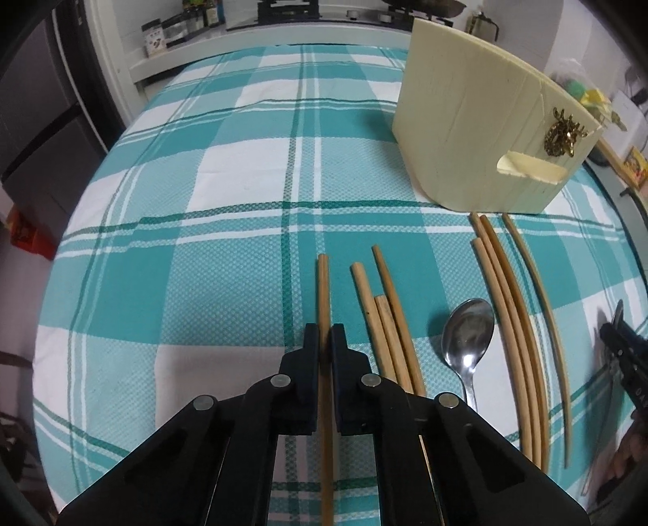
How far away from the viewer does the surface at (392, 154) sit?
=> 7.7 in.
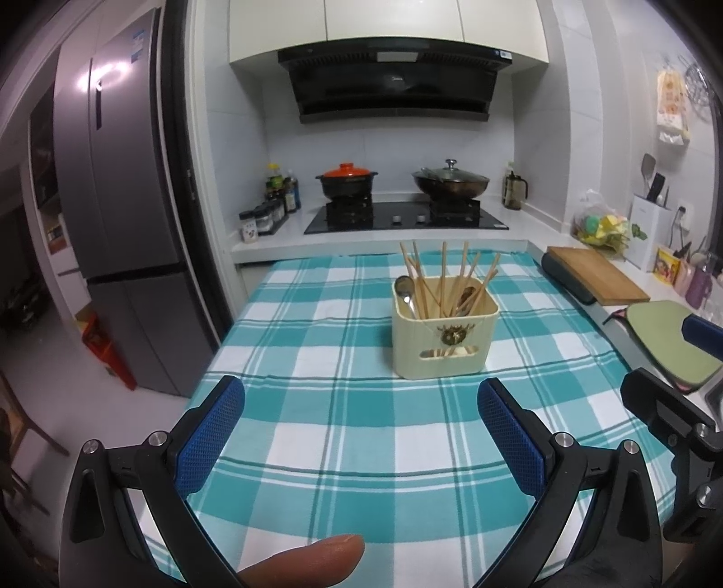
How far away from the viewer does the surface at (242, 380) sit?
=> 18.0 in.
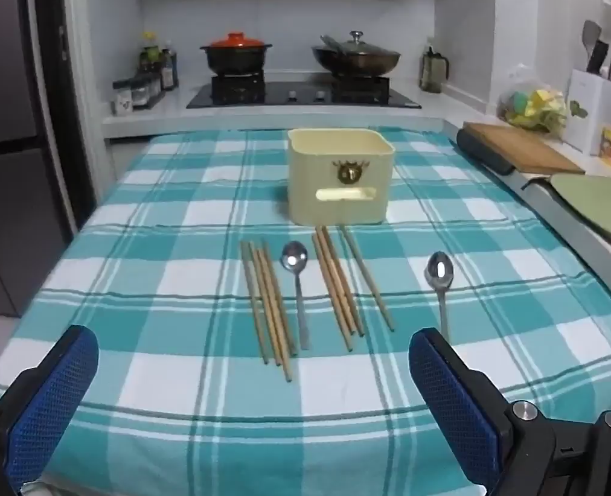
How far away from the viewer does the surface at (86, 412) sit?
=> 11.2 in.
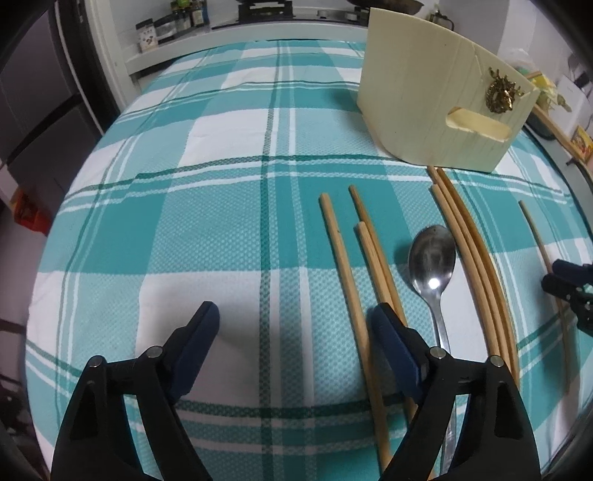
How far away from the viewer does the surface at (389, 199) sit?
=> 6.0 in.
